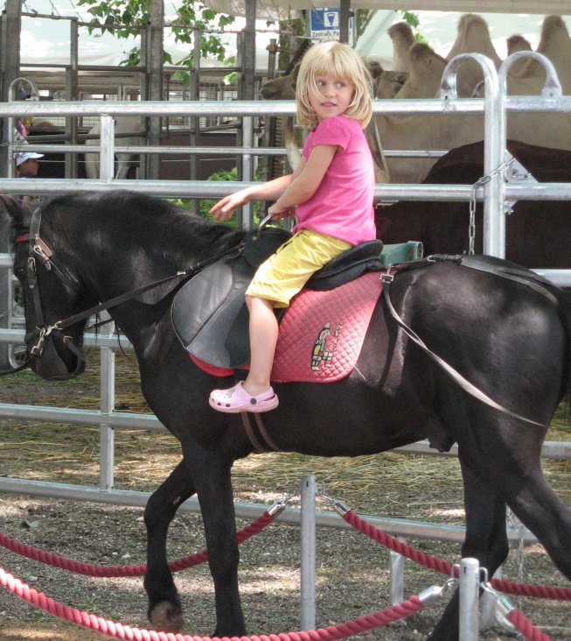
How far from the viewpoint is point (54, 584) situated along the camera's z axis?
8.47 meters

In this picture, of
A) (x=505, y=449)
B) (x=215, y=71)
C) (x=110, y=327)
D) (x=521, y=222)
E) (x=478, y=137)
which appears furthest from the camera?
(x=215, y=71)

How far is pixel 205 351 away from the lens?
6250mm

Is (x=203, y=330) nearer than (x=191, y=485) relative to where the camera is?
Yes

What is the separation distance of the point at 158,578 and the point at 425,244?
21.1ft

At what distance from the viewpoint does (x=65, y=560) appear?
309 inches

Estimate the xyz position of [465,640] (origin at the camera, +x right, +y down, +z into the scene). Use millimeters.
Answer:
(481, 853, 5207)

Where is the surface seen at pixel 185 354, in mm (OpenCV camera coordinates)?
(-335, 113, 6566)

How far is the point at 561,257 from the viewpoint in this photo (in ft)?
42.6

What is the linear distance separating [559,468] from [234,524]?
5660mm

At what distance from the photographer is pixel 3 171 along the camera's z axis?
53.3 ft

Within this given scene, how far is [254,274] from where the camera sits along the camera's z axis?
257 inches

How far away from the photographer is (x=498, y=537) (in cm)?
658

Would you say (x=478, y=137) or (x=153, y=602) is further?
(x=478, y=137)

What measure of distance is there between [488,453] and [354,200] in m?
1.00

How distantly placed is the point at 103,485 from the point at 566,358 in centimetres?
411

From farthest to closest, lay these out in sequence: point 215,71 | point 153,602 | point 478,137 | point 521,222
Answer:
point 215,71
point 478,137
point 521,222
point 153,602

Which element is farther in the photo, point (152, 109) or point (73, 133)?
point (73, 133)

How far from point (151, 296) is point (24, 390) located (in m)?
9.96

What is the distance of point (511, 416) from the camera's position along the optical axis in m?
5.72

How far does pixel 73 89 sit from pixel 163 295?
12.8 m

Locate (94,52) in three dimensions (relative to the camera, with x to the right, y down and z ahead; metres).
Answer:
(-3.29, -4.58, 33.50)

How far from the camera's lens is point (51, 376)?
7133 millimetres
